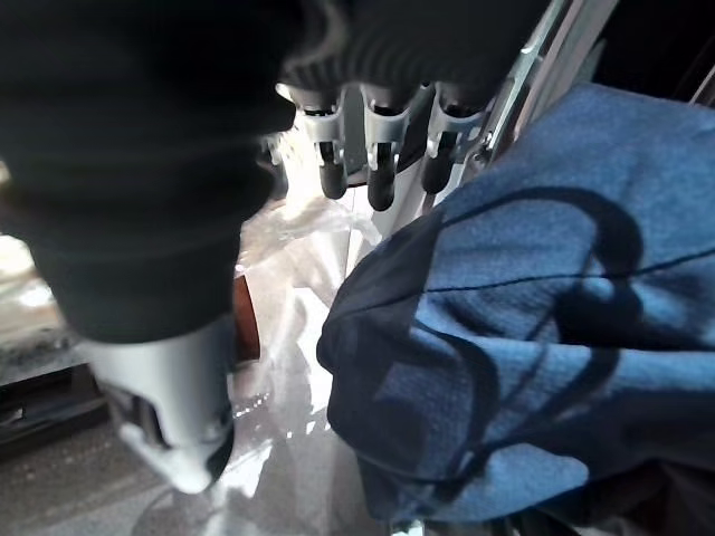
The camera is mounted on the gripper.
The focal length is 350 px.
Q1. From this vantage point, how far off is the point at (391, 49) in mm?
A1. about 65 mm

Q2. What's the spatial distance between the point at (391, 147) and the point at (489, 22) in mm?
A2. about 95 mm

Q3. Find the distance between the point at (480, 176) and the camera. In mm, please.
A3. about 112 mm

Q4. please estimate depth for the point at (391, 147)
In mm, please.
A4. about 156 mm

